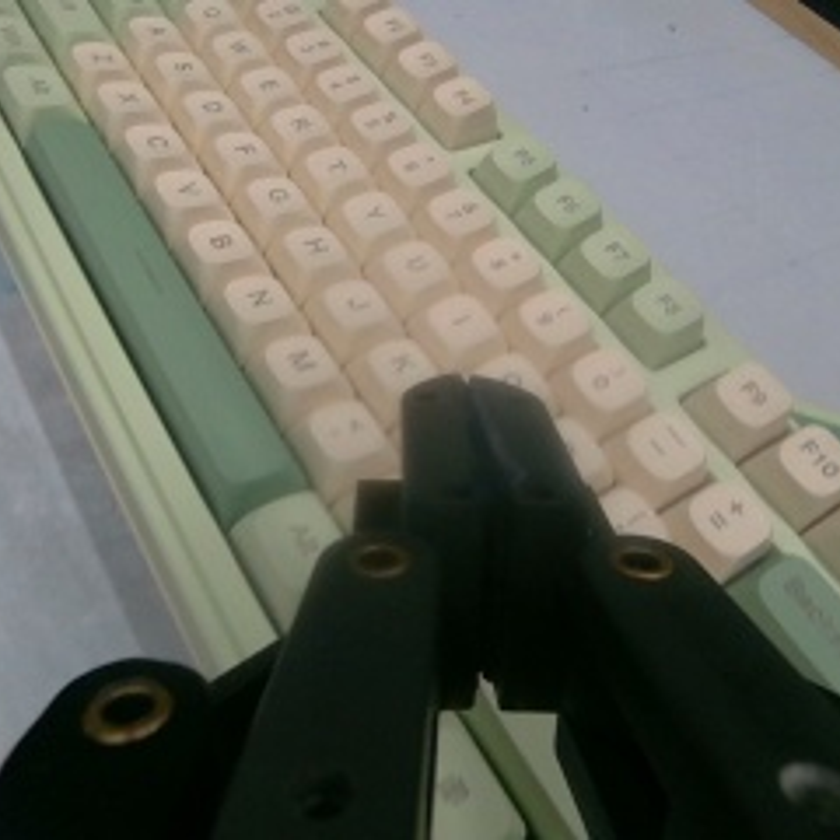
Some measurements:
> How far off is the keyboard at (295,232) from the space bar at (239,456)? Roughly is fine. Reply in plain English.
The distance is about 6 cm.
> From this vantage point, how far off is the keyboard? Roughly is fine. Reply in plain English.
I'd say 18 cm.
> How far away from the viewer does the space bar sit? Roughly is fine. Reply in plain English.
The camera is 14 cm from the space bar.
